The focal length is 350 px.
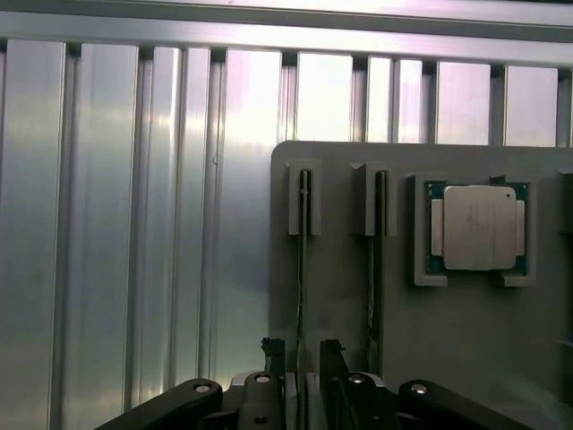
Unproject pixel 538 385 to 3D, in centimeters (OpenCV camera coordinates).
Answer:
(13.8, 9.1, 19.1)

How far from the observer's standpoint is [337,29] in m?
0.199

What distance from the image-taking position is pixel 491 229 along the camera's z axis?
0.177m

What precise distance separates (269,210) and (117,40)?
126 millimetres

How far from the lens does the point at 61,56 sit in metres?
0.191

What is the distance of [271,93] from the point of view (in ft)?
0.640

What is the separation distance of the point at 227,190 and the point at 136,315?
0.278ft

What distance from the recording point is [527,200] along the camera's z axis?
180mm

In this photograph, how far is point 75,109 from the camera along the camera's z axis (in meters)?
0.192

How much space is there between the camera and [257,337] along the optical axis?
190 millimetres

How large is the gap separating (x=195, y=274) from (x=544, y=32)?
24.3 cm

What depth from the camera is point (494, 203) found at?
17.7cm

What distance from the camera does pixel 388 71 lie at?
199 mm

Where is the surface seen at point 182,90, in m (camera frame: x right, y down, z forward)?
(-0.057, -0.071, 0.195)

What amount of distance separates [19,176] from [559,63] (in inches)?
12.19

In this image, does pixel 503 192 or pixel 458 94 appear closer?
pixel 503 192

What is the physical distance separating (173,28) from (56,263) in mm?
144

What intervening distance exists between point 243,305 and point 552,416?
179 millimetres

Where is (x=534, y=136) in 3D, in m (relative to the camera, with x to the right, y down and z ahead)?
(0.142, -0.047, 0.199)
